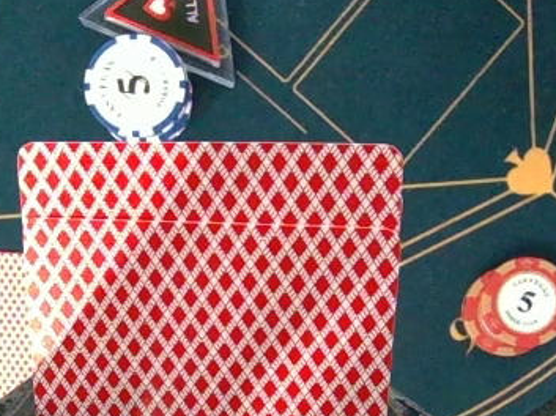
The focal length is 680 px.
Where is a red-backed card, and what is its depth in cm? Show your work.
Pixel: (210, 251)
Endpoints: (38, 413), (386, 413)
Apparent size = 386 - 38 = 348 px
Physical size ~ 6.2 cm
Depth = focal length * physical size / apparent size = 680 * 6.2 / 348 = 12.1 cm
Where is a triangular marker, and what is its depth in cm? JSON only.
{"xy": [167, 0], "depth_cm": 28.7}
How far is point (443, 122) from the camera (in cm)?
30.1
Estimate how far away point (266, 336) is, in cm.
11.3
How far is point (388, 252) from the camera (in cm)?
10.8
